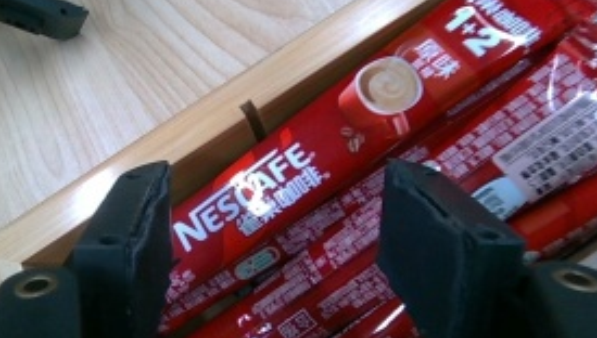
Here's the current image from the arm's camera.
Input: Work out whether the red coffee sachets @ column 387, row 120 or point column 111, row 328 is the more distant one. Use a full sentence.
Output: For the red coffee sachets @ column 387, row 120 versus point column 111, row 328, the deeper object is the red coffee sachets @ column 387, row 120.
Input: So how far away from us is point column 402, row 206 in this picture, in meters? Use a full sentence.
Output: Seen from the camera, point column 402, row 206 lies at a depth of 0.084 m.
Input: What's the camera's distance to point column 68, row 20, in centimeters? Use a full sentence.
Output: Measured from the camera, point column 68, row 20 is 20.4 cm away.
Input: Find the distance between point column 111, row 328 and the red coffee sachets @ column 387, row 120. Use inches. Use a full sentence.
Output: The distance of point column 111, row 328 from the red coffee sachets @ column 387, row 120 is about 3.0 in.
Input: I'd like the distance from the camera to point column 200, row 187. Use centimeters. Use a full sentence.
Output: Point column 200, row 187 appears at a camera distance of 12.4 cm.
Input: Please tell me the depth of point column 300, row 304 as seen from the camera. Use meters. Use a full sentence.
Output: Point column 300, row 304 has a depth from the camera of 0.122 m.
